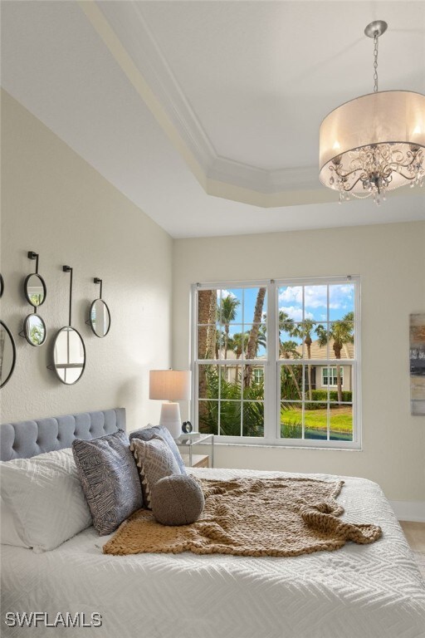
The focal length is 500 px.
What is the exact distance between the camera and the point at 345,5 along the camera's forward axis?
7.66 feet

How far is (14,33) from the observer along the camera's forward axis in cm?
215

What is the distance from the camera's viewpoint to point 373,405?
15.4ft

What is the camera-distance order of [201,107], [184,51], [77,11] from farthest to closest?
[201,107] > [184,51] > [77,11]

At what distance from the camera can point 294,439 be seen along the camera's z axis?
4.95 m

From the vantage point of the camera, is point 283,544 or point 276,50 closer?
point 283,544

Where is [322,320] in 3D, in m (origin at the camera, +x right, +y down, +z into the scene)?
(1.10, 0.01, 4.98)

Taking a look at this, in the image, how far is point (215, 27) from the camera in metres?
2.46

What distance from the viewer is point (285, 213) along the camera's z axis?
4422mm

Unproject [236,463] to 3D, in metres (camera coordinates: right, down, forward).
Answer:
(0.24, 1.44, 4.95)

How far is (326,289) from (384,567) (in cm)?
339

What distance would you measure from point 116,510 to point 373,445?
10.2ft

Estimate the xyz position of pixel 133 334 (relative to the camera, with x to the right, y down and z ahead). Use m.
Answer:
(-0.67, 0.13, 4.19)

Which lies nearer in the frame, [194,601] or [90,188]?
[194,601]

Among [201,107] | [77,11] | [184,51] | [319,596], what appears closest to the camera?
[319,596]

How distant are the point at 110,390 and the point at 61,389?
27.9 inches

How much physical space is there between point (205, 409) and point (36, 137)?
10.7 feet

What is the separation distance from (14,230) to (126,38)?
44.3 inches

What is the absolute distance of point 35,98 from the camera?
2639 millimetres

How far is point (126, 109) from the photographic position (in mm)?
2748

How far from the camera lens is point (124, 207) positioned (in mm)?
4062

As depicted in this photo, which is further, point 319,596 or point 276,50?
point 276,50

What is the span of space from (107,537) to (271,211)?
3068 mm
